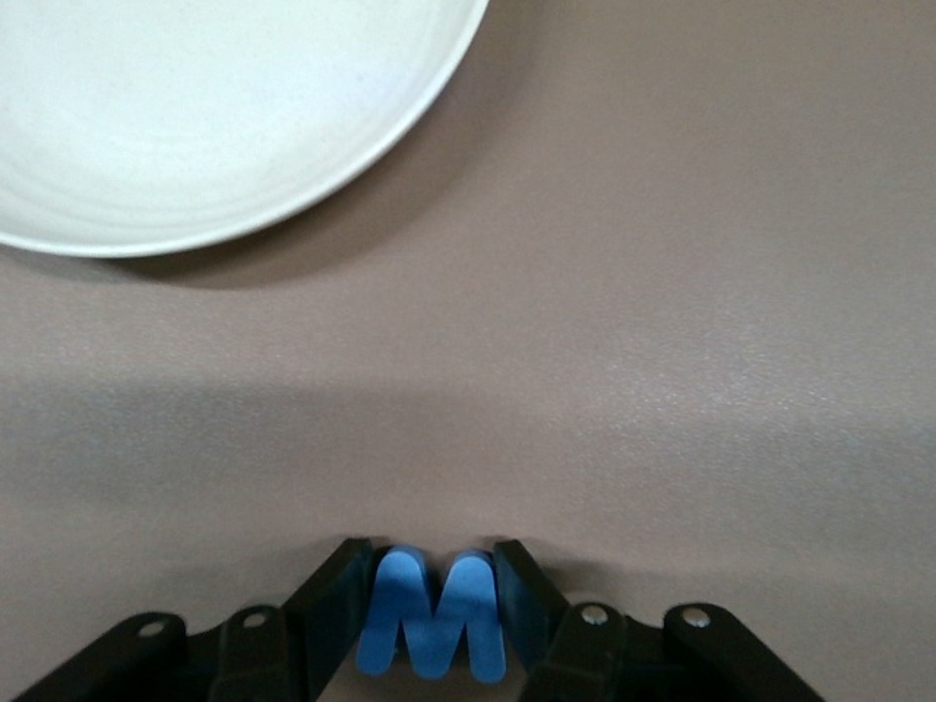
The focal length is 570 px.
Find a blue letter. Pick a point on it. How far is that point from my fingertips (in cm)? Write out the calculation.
Where the fingertips would meet: pixel (434, 559), depth: about 16.4 cm
Blue letter: pixel (401, 600), depth: about 14.3 cm
Ahead = object depth - fingertip depth = 14.3 - 16.4 = -2.1 cm
Right of the fingertips: about -0.7 cm
Down from the fingertips: about 0.3 cm
Straight-line distance = sqrt(ahead^2 + right^2 + down^2) = sqrt((-2.1)^2 + (-0.7)^2 + 0.3^2) = 2.2 cm
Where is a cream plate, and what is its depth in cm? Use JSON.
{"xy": [170, 125], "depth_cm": 16.5}
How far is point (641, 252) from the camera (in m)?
0.162
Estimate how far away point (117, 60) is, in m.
0.169
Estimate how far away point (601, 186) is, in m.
0.164
